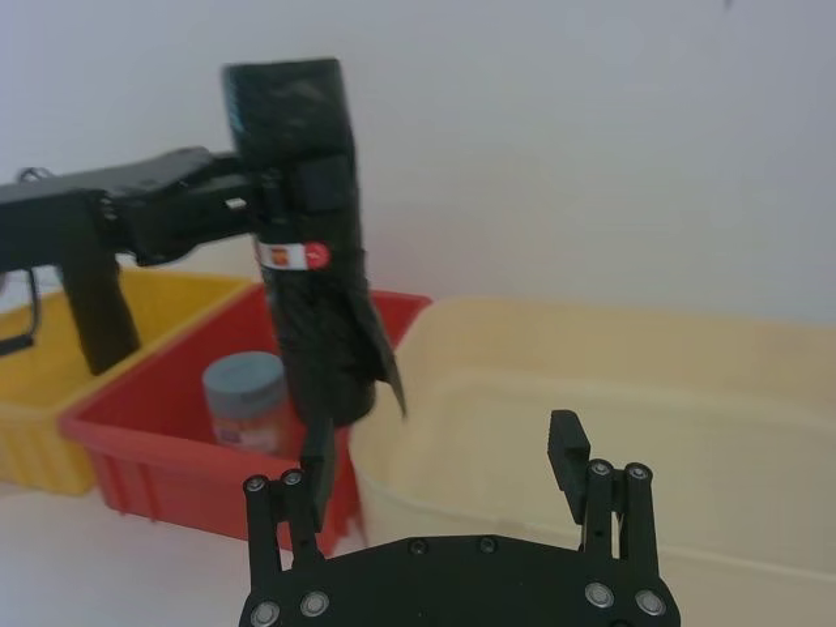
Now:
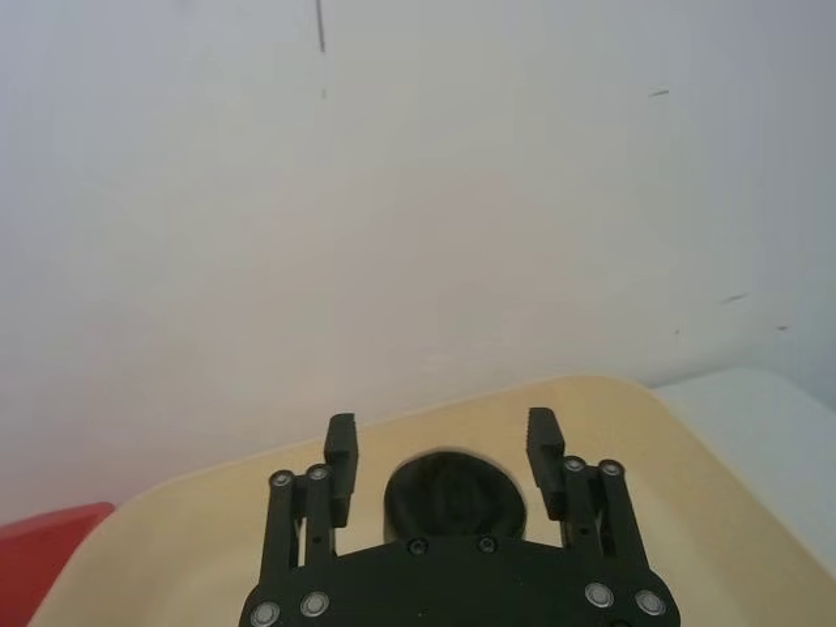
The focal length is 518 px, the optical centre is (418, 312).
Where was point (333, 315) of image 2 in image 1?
[628, 223]
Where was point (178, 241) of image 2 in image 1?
[541, 125]
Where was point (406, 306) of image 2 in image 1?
[690, 235]
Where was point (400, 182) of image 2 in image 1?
[736, 129]
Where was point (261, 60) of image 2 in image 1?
[673, 0]
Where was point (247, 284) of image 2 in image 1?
[575, 175]
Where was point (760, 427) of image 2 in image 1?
out of view
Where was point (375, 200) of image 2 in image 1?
[708, 139]
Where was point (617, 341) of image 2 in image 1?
out of view
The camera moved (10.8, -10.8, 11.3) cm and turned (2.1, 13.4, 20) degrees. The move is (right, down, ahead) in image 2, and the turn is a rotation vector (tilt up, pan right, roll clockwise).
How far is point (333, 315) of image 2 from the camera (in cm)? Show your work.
Match in image 1: (628, 223)
Lens distortion: small
Without the rotation = (628, 223) rotated by (-2.1, -13.4, -20) degrees = (462, 205)
Disparity in x = 462 - 333 = 129 px
Pixels from centre = 462 - 418 = 44 px
Depth = (focal length * move right - pixels from centre * move ahead) / disparity = (518 * 10.8 - 44 * 11.3) / 129 = (5594.4 - 497.2) / 129 = 5097.2 / 129 = 39.5 cm
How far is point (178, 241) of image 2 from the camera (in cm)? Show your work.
Match in image 1: (541, 125)
Lens distortion: small
Without the rotation = (541, 125) rotated by (-2.1, -13.4, -20) degrees = (354, 139)
Disparity in x = 354 - 178 = 176 px
Pixels from centre = 354 - 418 = -64 px
Depth = (focal length * move right - pixels from centre * move ahead) / disparity = (518 * 10.8 - (-64) * 11.3) / 176 = (5594.4 - (-723.2)) / 176 = 6317.6 / 176 = 35.9 cm
